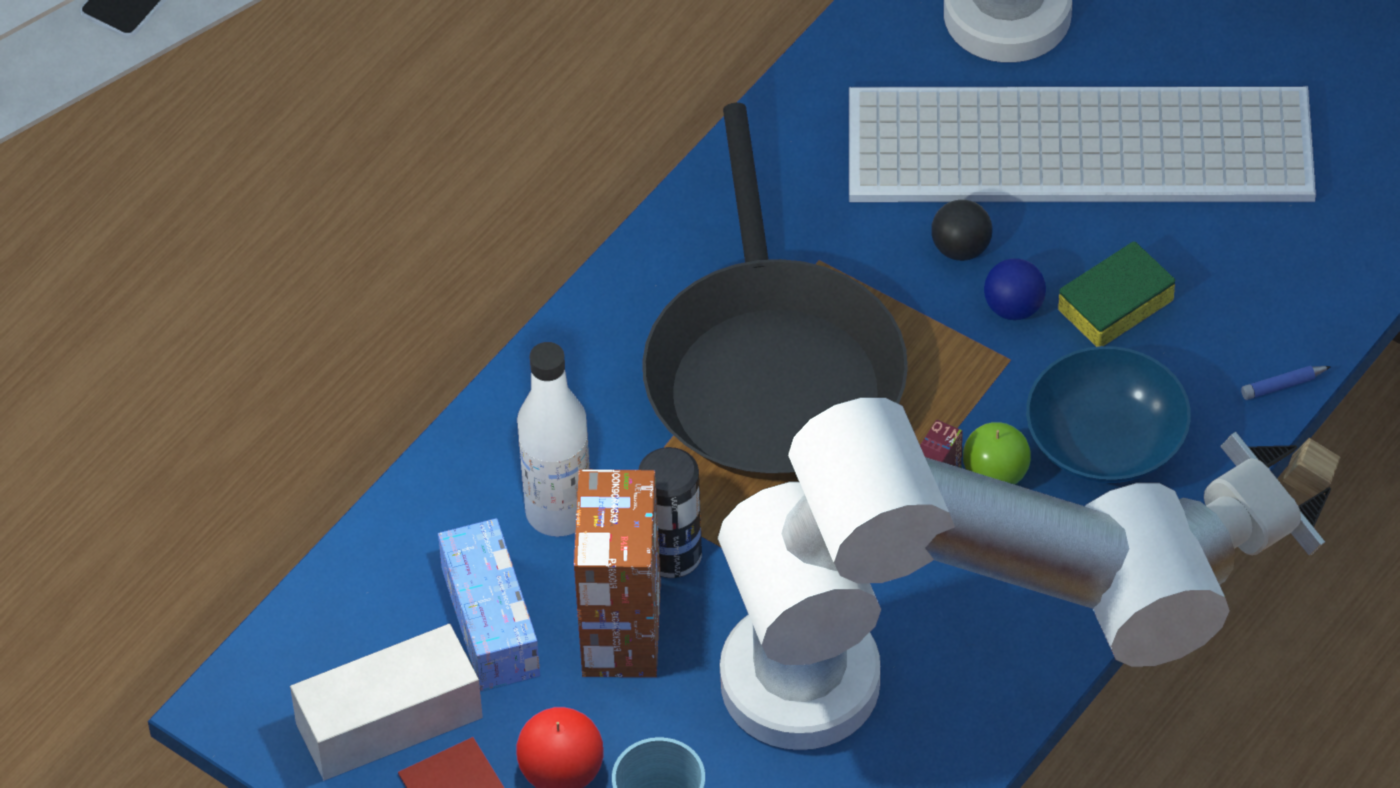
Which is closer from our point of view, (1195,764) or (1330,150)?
(1330,150)

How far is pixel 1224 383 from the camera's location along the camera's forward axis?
4626 mm

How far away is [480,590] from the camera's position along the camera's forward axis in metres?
4.441

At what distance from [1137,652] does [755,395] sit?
0.516m

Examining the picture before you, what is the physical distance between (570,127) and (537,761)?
1.451 meters

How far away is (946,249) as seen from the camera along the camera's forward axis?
4685mm

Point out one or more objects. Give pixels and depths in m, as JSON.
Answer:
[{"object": "box", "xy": [489, 604], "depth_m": 4.432}, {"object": "bowl", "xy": [1108, 414], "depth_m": 4.604}]

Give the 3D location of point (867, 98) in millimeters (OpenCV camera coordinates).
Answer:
(158, -280, 4810)

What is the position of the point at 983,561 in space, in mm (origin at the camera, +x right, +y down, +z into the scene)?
(236, 140, 4237)

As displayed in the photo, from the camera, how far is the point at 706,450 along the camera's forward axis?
458.9 cm

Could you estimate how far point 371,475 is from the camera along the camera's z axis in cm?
538.1

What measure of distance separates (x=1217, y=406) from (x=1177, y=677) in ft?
2.170

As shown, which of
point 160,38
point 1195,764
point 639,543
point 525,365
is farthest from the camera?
point 160,38

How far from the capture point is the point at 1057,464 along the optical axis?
178.31 inches

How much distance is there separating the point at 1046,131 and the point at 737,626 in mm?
635

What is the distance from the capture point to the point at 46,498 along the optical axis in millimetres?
5373

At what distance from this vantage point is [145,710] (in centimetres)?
521.4

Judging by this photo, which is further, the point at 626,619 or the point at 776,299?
the point at 776,299
